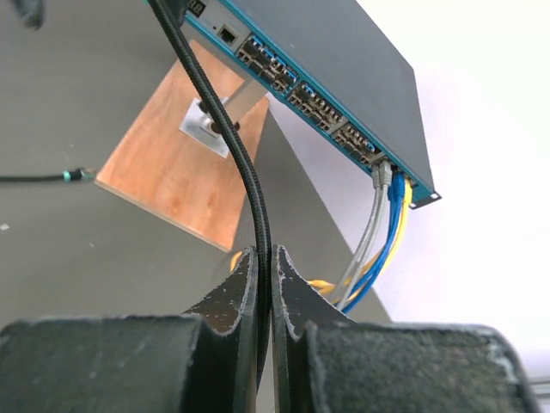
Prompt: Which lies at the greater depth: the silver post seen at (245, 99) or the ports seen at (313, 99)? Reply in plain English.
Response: Between the silver post seen at (245, 99) and the ports seen at (313, 99), the object deeper in the scene is the silver post.

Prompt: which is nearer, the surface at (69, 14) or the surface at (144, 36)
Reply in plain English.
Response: Between the surface at (69, 14) and the surface at (144, 36), the one closer to the camera is the surface at (69, 14).

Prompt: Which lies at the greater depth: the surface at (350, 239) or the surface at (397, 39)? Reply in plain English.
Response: As for the surface at (350, 239) and the surface at (397, 39), the farther away is the surface at (350, 239).

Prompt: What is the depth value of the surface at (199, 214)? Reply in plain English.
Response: In this image, the depth of the surface at (199, 214) is roughly 53.2 centimeters.

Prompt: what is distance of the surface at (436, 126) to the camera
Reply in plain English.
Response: The depth of the surface at (436, 126) is 60.1 centimeters.

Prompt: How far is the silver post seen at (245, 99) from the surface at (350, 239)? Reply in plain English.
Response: The distance of the silver post seen at (245, 99) from the surface at (350, 239) is about 41.0 centimeters.

